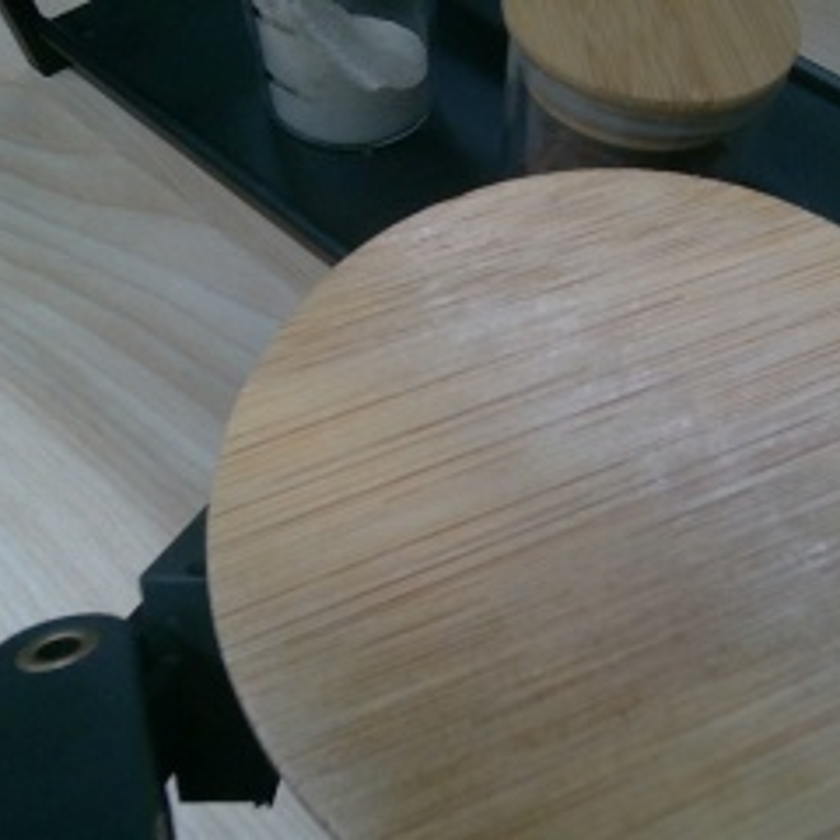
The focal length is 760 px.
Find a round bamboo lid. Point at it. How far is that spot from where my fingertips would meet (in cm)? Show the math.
Where the fingertips would meet: pixel (591, 464), depth ~ 11.2 cm
Round bamboo lid: pixel (659, 57), depth ~ 16.1 cm
Forward = object depth - fingertip depth = 16.1 - 11.2 = 4.9 cm
Right of the fingertips ~ 1.8 cm
Down from the fingertips ~ -8.3 cm
Straight-line distance = sqrt(forward**2 + right**2 + down**2) = sqrt(4.9**2 + 1.8**2 + (-8.3)**2) = 9.8 cm
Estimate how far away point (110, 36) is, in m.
0.28
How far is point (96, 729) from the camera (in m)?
0.06
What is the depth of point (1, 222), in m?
0.25
